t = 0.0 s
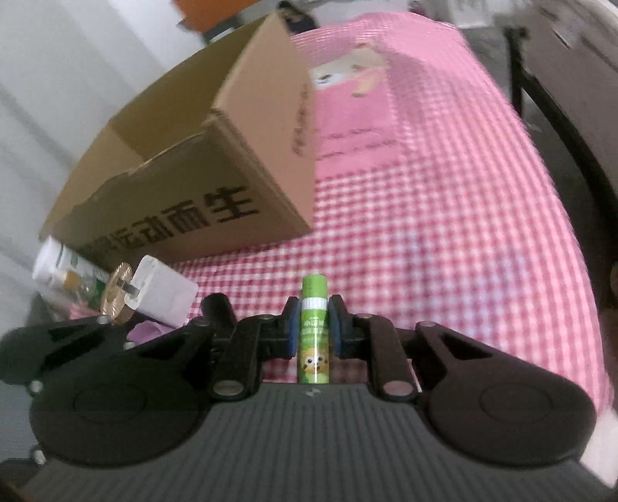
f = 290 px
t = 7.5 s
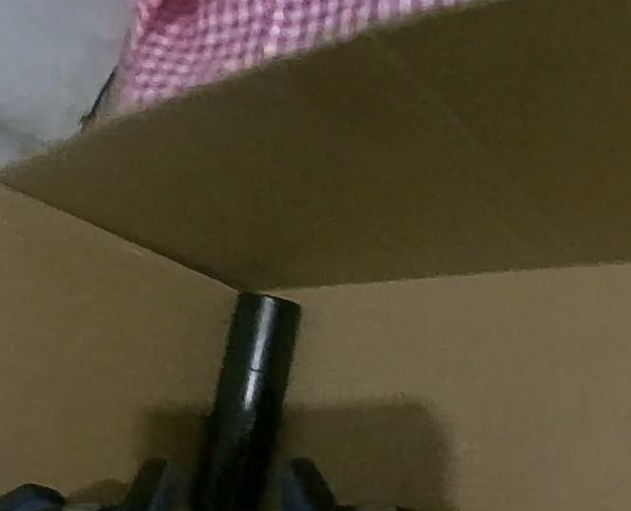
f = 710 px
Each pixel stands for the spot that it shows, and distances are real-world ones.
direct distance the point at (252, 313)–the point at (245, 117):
102 millimeters.
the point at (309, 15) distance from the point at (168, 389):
177 millimeters.
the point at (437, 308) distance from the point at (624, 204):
79 millimeters.
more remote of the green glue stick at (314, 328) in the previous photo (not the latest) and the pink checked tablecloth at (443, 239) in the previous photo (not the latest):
The pink checked tablecloth.
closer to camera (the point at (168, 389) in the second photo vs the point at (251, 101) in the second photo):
The point at (251, 101) in the second photo.
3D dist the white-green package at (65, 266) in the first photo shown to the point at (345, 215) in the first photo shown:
279 millimeters.
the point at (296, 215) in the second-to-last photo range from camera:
189 millimeters.
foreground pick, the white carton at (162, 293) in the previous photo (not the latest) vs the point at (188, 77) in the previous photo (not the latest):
The white carton at (162, 293) in the previous photo (not the latest).
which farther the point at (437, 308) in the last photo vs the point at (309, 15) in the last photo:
The point at (309, 15) in the last photo.
